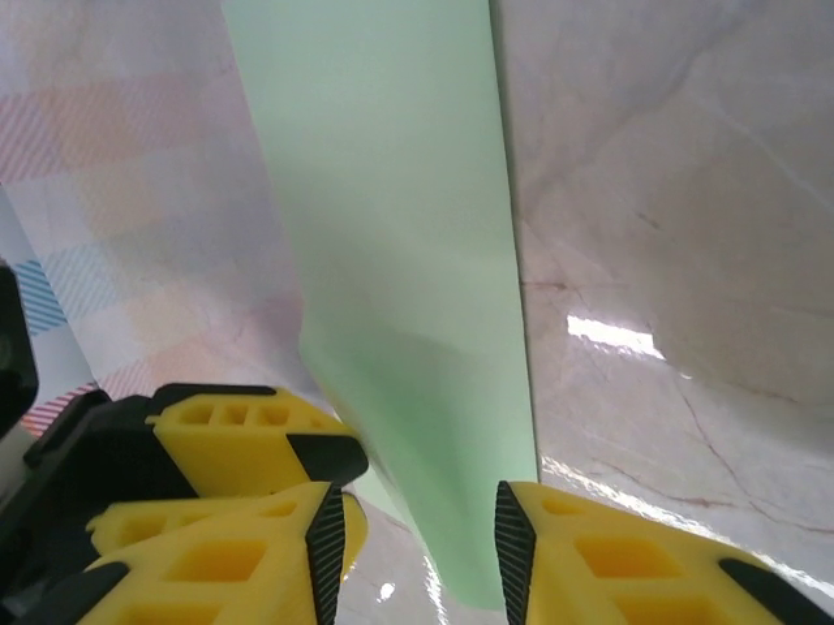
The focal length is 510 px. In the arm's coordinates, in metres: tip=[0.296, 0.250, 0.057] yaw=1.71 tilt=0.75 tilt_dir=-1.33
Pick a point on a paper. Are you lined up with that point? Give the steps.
Paper: pixel (392, 235)
Where the gripper would land if lowered straight down: (550, 387)
Offset right in the picture ≈ -0.051 m
Offset up in the picture ≈ 0.026 m
Picture right, in the arm's axes = (cos(yaw), sin(yaw)) = (cos(1.71), sin(1.71)) = (-0.139, 0.990)
Picture up, in the arm's axes = (-sin(yaw), cos(yaw)) = (-0.990, -0.139)
Move = offset right × picture right + offset up × picture up = -0.051 × (-0.139, 0.990) + 0.026 × (-0.990, -0.139) = (-0.019, -0.054) m
New position = tip + move = (0.296, 0.250) + (-0.019, -0.054) = (0.277, 0.196) m
Length of the move = √((-0.019)² + (-0.054)²) = 0.057 m
Lined up (within 0.02 m)? 0.057 ≥ 0.02, so no
